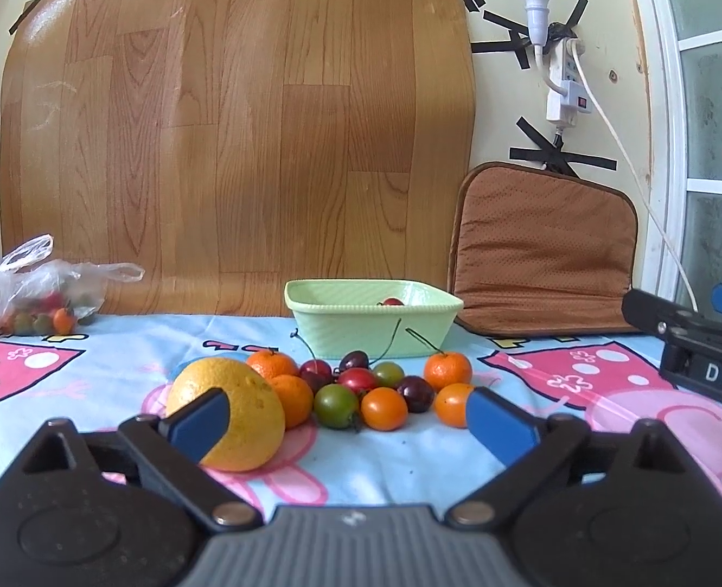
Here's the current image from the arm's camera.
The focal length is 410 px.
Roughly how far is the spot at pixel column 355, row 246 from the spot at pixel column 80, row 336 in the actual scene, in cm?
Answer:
38.9
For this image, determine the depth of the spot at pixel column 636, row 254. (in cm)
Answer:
65.0
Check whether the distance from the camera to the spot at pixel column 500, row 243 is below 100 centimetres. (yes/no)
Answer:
yes
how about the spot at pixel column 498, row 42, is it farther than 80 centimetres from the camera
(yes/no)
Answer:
no
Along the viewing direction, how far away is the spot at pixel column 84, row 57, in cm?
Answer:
42.8
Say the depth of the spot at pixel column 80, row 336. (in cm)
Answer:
38.9
